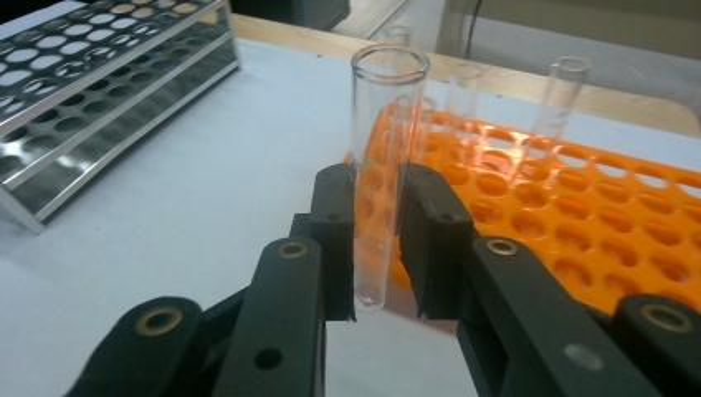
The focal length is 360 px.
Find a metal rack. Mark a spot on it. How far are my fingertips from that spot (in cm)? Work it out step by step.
Where the fingertips would meet: pixel (378, 219), depth: about 11.2 cm
Metal rack: pixel (103, 70), depth: about 24.8 cm
Ahead = object depth - fingertip depth = 24.8 - 11.2 = 13.6 cm
Right of the fingertips: about -18.1 cm
Down from the fingertips: about -9.6 cm
Straight-line distance = sqrt(ahead^2 + right^2 + down^2) = sqrt(13.6^2 + (-18.1)^2 + (-9.6)^2) = 24.6 cm
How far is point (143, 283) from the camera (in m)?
0.22
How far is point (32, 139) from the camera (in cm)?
23.2
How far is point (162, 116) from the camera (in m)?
0.31
